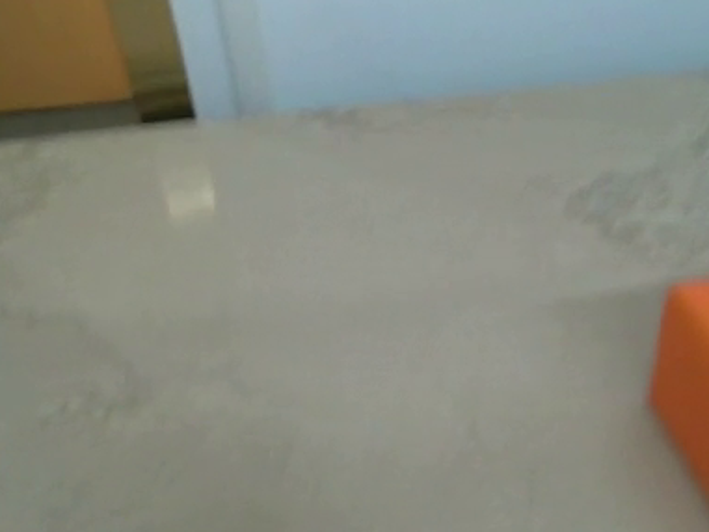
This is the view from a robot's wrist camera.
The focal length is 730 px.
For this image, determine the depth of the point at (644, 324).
It's roughly 365 millimeters from the lens.
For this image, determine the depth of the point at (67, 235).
It's roughly 452 millimeters from the lens.
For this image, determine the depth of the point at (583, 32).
It's roughly 580 millimeters from the lens.
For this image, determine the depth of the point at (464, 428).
It's roughly 326 millimeters from the lens.
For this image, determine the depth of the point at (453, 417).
It's roughly 331 millimeters from the lens.
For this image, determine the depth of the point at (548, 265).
It's roughly 401 millimeters from the lens.
